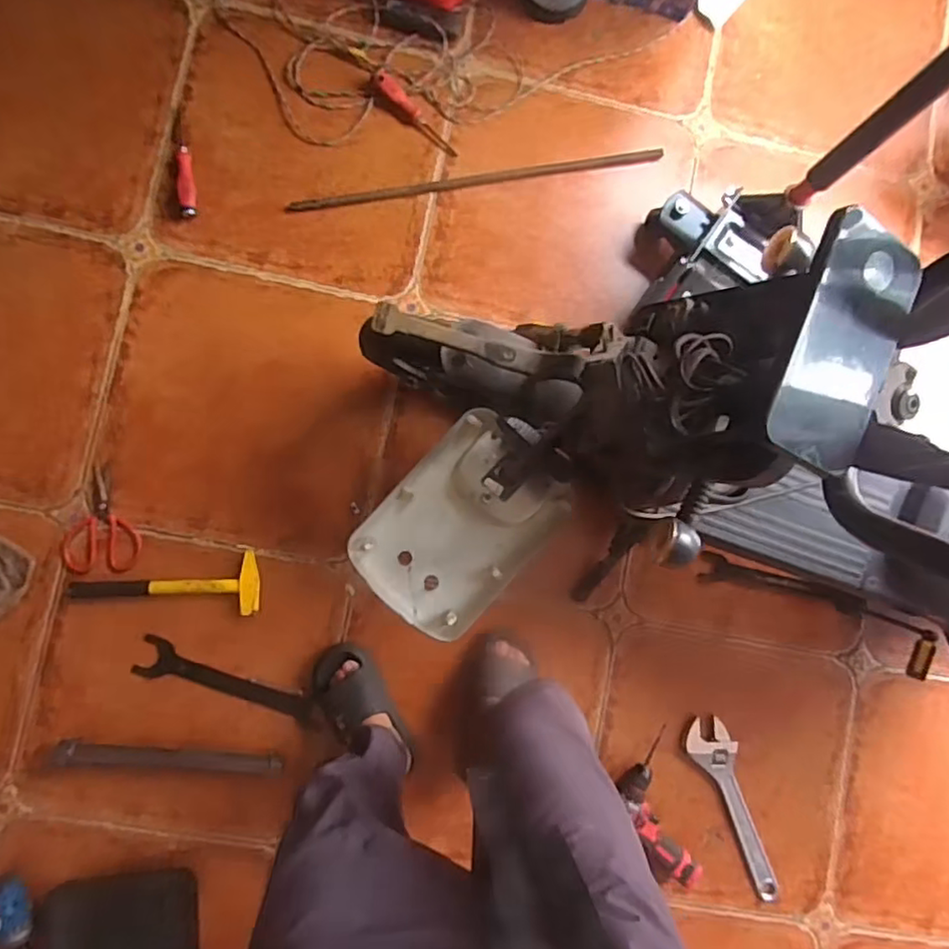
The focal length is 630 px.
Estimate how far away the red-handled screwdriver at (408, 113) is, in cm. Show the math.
Edges: (376, 71), (454, 158)
True size parallel to the image plane ≈ 21.6 cm
Apparent size = √((454 − 376)² + (158 − 71)²) = 117 px
Depth = focal length × true size ÷ apparent size = 630 × 21.6 ÷ 117 = 116.3 cm
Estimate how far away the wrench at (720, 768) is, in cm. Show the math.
Edges: (692, 719), (778, 894)
True size parallel to the image plane ≈ 36.9 cm
Apparent size = √((778 − 692)² + (894 − 719)²) = 195 px
Depth = focal length × true size ÷ apparent size = 630 × 36.9 ÷ 195 = 119.2 cm
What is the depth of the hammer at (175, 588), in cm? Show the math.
Edges: (69, 599), (259, 565)
True size parallel to the image plane ≈ 33.9 cm
Apparent size = √((259 − 69)² + (599 − 565)²) = 193 px
Depth = focal length × true size ÷ apparent size = 630 × 33.9 ÷ 193 = 110.7 cm
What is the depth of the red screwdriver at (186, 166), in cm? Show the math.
Edges: (179, 114), (194, 217)
True size parallel to the image plane ≈ 18.5 cm
Apparent size = √((194 − 179)² + (217 − 114)²) = 104 px
Depth = focal length × true size ÷ apparent size = 630 × 18.5 ÷ 104 = 112.1 cm
